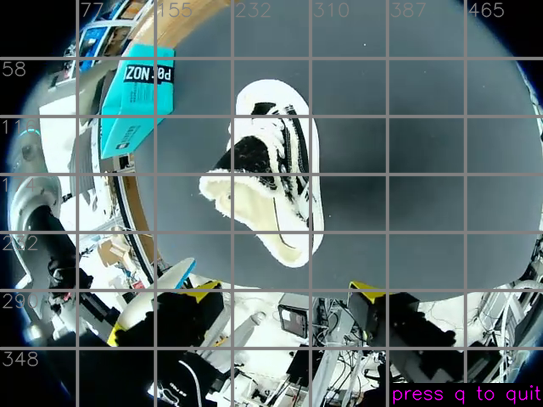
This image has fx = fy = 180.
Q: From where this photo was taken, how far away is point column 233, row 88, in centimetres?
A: 24.2 centimetres
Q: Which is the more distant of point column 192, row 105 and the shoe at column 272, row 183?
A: point column 192, row 105
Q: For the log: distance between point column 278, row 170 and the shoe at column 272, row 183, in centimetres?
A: 1.8 centimetres
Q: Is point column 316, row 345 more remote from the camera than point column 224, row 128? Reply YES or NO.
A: YES
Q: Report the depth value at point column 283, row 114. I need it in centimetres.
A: 17.7 centimetres
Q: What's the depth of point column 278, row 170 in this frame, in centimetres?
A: 16.0 centimetres
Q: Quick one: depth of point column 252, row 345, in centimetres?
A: 213.6 centimetres
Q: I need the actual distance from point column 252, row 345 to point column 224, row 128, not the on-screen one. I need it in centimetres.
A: 282.5 centimetres
